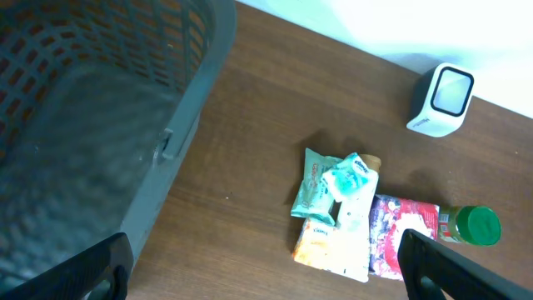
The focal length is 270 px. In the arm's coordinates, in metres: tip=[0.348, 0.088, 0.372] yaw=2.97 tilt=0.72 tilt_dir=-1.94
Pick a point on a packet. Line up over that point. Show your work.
Packet: at (313, 202)
Going straight down, the gripper lands at: (226, 224)
Gap right in the image ≈ 0.144 m
Gap up in the image ≈ 0.037 m
Image right, in the arm's axes = (cos(yaw), sin(yaw)) = (cos(2.97), sin(2.97)) = (-0.985, 0.171)
Image up, in the arm's axes = (-sin(yaw), cos(yaw)) = (-0.171, -0.985)
Move = gap right × image right + gap up × image up = 0.144 × (-0.985, 0.171) + 0.037 × (-0.171, -0.985) = (-0.148, -0.012) m
New position = tip + move = (0.348, 0.088) + (-0.148, -0.012) = (0.200, 0.076) m
Length of the move = √((-0.148)² + (-0.012)²) = 0.148 m
Already lined up (within 0.02 m)? 0.148 ≥ 0.02, so no
